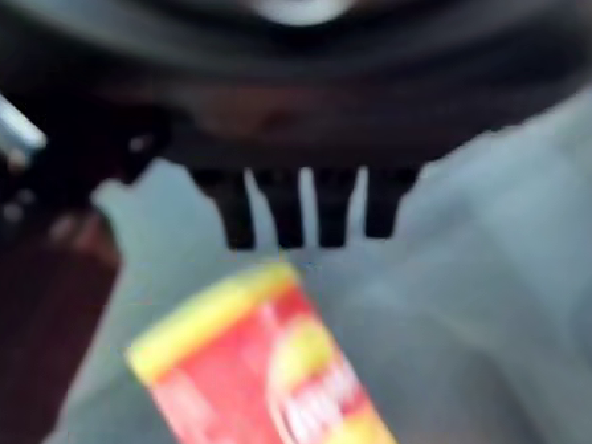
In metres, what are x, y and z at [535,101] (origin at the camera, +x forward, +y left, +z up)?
(0.061, -0.037, 0.019)

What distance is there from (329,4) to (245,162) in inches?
1.59

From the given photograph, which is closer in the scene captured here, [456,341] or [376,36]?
[376,36]

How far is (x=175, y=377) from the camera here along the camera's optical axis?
5.80 inches

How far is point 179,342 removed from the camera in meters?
0.15

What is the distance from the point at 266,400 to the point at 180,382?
3.3cm

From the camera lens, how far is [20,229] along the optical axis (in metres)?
0.09

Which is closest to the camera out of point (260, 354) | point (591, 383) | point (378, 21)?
point (378, 21)

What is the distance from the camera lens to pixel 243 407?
144 millimetres

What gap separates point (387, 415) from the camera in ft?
0.84

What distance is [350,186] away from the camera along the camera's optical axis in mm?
109

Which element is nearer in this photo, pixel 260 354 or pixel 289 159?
pixel 289 159

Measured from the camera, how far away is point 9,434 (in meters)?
0.10

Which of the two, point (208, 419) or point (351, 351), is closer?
point (208, 419)

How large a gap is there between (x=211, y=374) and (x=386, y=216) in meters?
0.09

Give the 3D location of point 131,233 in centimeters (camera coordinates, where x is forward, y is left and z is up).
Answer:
(30.4, 12.0, -1.0)

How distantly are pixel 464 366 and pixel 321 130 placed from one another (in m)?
0.24

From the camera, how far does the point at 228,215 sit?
129 millimetres

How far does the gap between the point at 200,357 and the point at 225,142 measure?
10.0cm

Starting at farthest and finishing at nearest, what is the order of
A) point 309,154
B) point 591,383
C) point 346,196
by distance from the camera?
point 591,383, point 346,196, point 309,154

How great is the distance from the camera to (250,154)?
8.0cm

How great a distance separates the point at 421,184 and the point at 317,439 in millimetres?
193

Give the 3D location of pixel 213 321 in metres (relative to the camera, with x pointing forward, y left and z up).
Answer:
(0.151, 0.031, -0.038)
